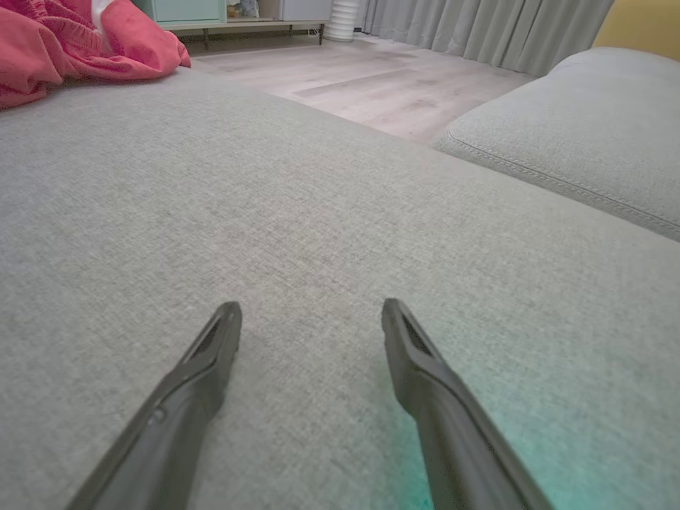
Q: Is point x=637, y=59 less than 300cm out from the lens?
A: yes
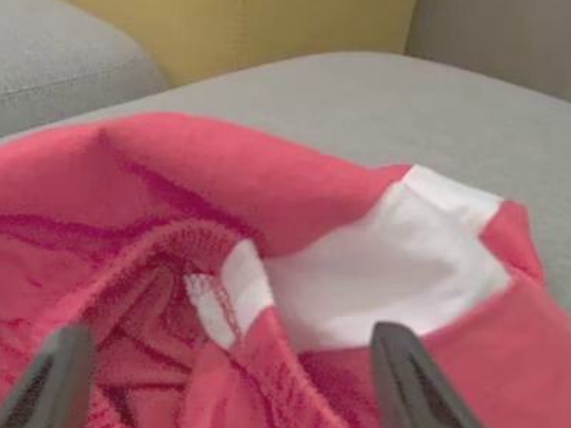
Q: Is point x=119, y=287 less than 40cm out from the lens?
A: yes
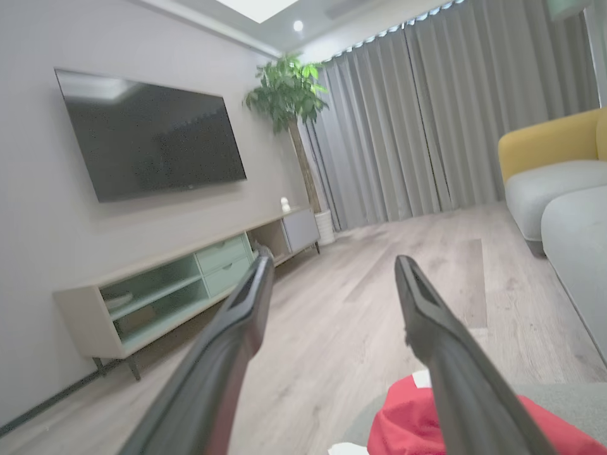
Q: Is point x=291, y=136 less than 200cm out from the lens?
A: no
